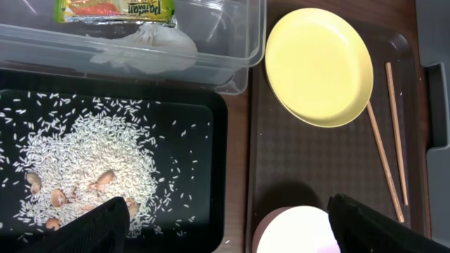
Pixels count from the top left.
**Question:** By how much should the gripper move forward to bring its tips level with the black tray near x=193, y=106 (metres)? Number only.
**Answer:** 0.215

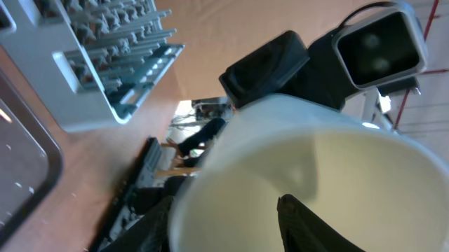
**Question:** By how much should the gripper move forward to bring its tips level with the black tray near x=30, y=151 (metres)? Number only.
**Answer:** 0.196

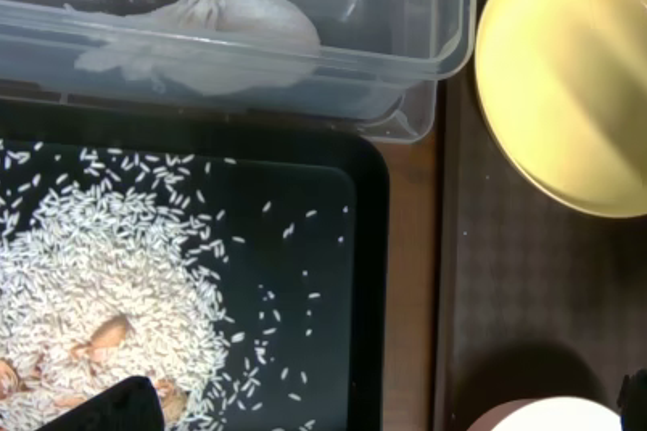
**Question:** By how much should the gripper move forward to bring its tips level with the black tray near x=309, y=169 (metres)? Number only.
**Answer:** 0.215

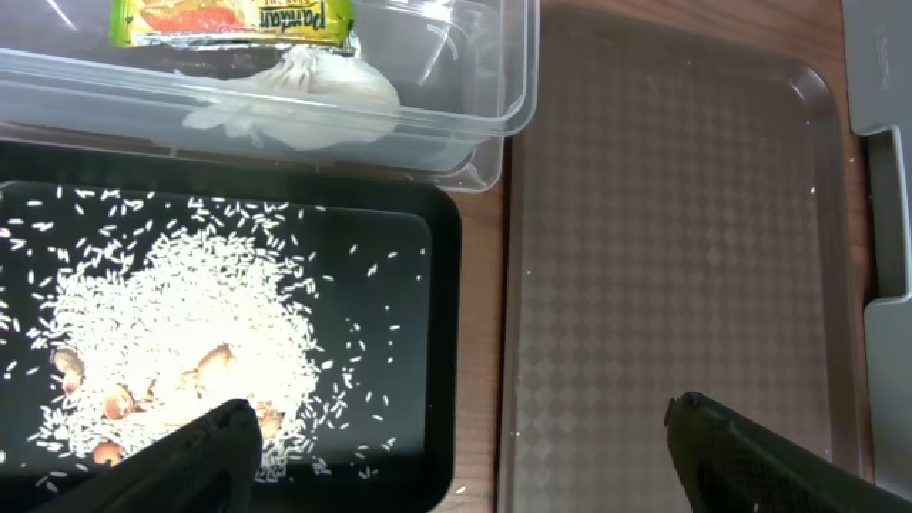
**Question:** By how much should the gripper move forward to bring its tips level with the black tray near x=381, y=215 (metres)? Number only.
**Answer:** 0.214

